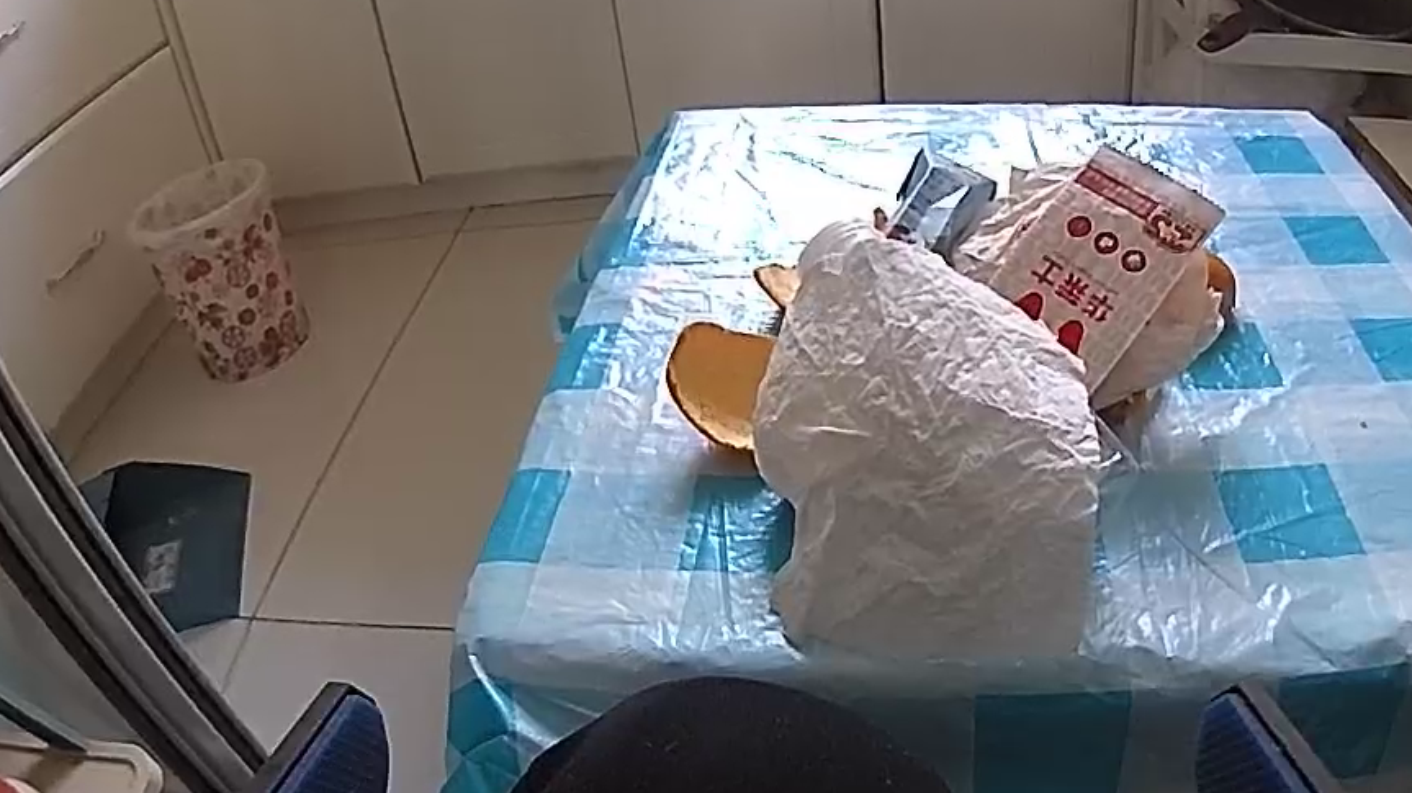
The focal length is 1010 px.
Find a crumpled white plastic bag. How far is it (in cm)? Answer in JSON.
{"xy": [925, 478], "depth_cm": 34.2}
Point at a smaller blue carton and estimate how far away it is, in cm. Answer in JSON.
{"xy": [941, 200], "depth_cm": 48.3}
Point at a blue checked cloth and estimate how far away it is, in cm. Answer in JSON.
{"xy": [1367, 494], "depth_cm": 38.3}
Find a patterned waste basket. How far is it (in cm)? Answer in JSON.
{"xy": [221, 290], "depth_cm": 119.4}
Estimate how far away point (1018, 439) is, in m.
0.334
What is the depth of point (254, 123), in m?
1.448
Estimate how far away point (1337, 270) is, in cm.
51.9
